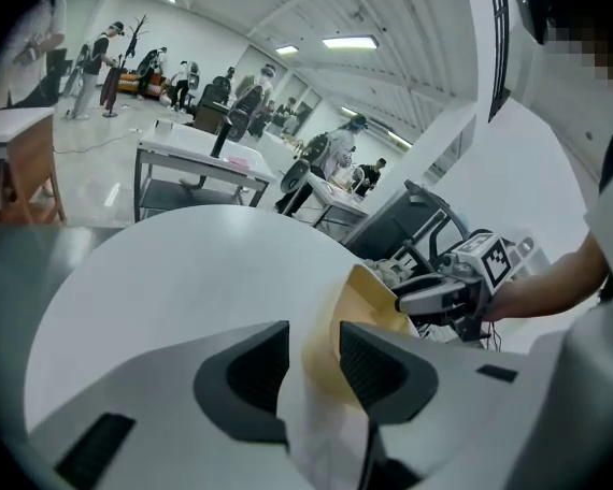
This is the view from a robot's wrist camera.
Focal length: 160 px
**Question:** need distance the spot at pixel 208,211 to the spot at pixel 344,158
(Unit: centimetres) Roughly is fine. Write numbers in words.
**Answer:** one hundred eighty-seven centimetres

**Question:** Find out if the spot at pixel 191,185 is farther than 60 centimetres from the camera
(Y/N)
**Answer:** Y

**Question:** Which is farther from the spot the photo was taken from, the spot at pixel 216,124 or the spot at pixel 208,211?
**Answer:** the spot at pixel 216,124

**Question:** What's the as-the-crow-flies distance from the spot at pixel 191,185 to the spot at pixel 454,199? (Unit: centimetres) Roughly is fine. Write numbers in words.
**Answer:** two hundred ninety-six centimetres

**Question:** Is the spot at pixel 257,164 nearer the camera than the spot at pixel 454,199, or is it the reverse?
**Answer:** the spot at pixel 257,164

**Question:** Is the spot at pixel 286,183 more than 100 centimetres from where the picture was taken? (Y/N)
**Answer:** Y

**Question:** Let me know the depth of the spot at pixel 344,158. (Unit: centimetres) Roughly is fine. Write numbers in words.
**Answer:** one hundred seventy centimetres

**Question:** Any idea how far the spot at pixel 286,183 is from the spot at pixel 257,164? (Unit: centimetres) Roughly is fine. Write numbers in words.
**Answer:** ninety-seven centimetres

